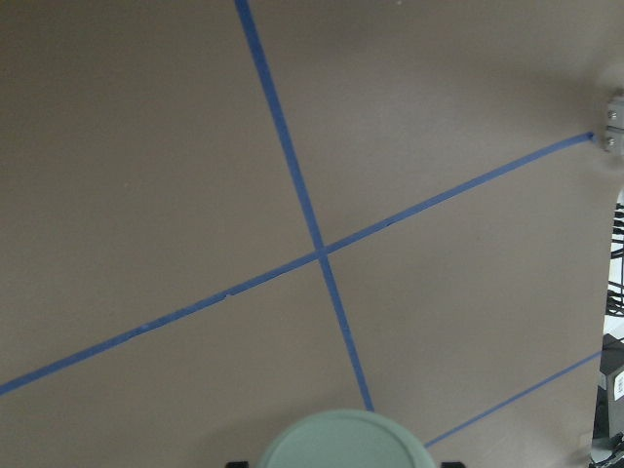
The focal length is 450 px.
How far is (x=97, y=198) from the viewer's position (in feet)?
1.204

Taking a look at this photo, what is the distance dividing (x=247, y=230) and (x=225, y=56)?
0.501 ft

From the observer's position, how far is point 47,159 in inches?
13.49

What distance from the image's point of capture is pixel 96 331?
414 millimetres

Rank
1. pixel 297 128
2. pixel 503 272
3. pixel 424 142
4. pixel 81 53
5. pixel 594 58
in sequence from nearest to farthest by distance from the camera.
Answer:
1. pixel 81 53
2. pixel 297 128
3. pixel 424 142
4. pixel 594 58
5. pixel 503 272

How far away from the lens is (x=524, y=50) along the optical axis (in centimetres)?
44.6

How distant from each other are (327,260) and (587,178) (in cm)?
34.4

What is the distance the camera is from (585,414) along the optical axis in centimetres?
79.7

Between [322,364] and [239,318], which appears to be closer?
[239,318]

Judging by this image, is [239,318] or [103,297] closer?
[103,297]

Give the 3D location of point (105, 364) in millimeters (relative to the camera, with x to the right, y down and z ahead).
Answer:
(-197, 123, 432)

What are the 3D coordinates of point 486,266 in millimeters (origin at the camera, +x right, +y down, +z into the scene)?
(213, 38, 554)

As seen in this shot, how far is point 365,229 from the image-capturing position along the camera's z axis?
18.49 inches

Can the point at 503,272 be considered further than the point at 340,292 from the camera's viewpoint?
Yes

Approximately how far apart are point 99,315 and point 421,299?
34.8cm

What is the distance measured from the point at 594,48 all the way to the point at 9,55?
537 millimetres

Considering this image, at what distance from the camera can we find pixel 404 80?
1.364ft

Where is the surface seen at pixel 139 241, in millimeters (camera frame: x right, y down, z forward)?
(-149, 5, 393)

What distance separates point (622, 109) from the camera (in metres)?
0.497

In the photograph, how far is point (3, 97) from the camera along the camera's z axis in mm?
317

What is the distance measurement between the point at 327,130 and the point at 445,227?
0.187m

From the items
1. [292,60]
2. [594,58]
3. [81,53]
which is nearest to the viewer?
[81,53]

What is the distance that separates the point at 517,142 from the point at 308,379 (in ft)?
1.163
